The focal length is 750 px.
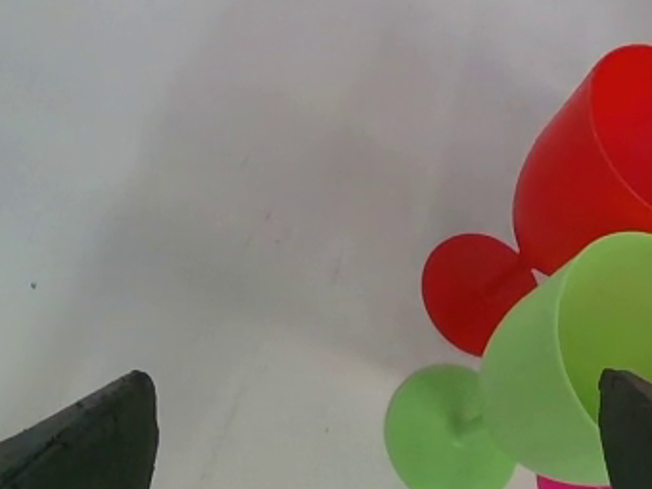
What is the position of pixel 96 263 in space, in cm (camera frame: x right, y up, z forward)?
(-11.0, -1.0, 37.1)

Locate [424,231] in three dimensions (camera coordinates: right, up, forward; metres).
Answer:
(0.057, 0.007, 0.428)

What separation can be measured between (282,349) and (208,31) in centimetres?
19.4

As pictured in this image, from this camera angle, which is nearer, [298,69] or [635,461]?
[635,461]

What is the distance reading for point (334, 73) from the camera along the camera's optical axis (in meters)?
0.457

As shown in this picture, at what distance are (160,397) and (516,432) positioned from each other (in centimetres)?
17.4

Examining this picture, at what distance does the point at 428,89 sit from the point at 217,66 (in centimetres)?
13.0

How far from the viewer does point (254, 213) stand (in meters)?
0.404

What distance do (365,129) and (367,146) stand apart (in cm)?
1.2

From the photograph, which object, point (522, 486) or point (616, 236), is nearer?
point (616, 236)

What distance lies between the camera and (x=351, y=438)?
367 millimetres

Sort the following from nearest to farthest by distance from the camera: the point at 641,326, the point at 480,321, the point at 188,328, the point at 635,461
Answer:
the point at 635,461
the point at 641,326
the point at 188,328
the point at 480,321

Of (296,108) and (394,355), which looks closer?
(394,355)

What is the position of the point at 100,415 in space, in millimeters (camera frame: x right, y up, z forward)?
(-36, -28, 122)

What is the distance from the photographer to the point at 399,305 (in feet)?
1.326

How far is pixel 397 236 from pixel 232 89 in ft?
0.409

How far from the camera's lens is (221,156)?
1.356 ft

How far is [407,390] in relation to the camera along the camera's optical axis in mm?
384

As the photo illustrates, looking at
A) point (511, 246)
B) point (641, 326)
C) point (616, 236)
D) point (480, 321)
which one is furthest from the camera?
point (511, 246)

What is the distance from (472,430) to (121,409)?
0.282 metres

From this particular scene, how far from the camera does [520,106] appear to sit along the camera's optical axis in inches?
19.21

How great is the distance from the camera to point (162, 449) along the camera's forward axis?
1.124 feet

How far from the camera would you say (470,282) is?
41.9 centimetres
